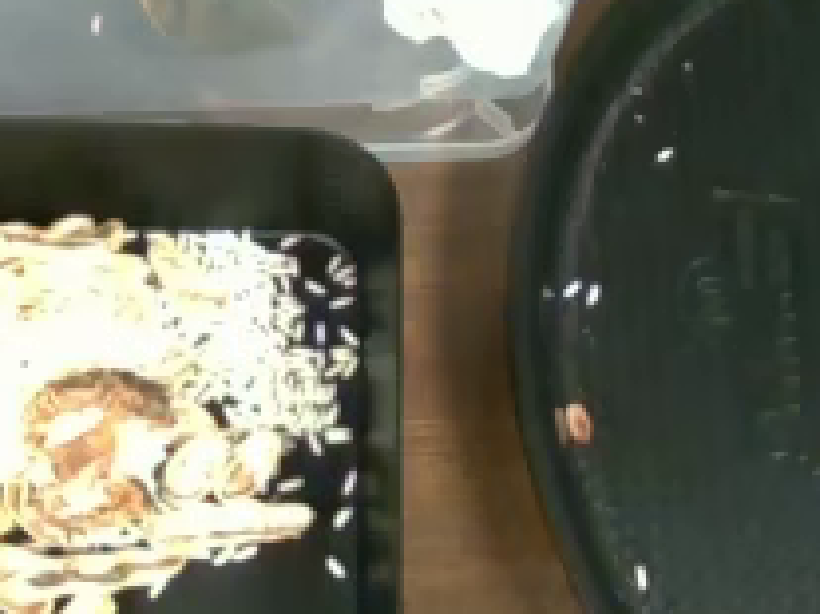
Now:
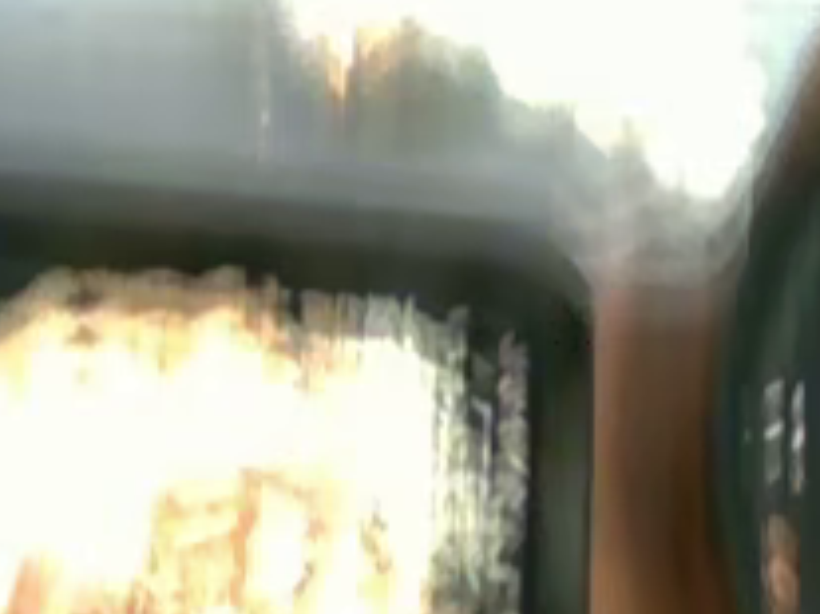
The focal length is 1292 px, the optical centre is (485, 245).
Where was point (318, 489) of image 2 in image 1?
[170, 380]
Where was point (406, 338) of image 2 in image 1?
[243, 229]
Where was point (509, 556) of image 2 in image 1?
[344, 420]
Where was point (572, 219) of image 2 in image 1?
[390, 105]
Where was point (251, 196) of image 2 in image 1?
[88, 108]
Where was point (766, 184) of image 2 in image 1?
[567, 56]
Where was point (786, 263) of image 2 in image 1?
[583, 133]
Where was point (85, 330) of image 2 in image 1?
out of view
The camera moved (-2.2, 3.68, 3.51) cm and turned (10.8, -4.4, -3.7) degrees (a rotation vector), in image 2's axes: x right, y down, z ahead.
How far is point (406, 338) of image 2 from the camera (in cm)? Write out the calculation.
In image 1: (243, 229)
Lens distortion: small
Without the rotation = (243, 229) rotated by (-10.8, 4.4, 3.7) degrees = (336, 461)
Disparity in y = 461 - 338 = 123 px
Pixels from centre = 461 - 245 = 216 px
Depth = (focal length * move down - pixels from centre * move ahead) / disparity = (1292 * 3.68 - 216 * 3.51) / 123 = (4754.56 - 758.16) / 123 = 3996.4 / 123 = 32.5 cm
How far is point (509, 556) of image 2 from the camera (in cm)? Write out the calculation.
In image 1: (344, 420)
Lens distortion: small
Without the rotation = (344, 420) rotated by (-10.8, 4.4, 3.7) degrees = (420, 669)
Disparity in y = 669 - 556 = 113 px
Pixels from centre = 669 - 245 = 424 px
Depth = (focal length * move down - pixels from centre * move ahead) / disparity = (1292 * 3.68 - 424 * 3.51) / 113 = (4754.56 - 1488.24) / 113 = 3266.32 / 113 = 28.9 cm
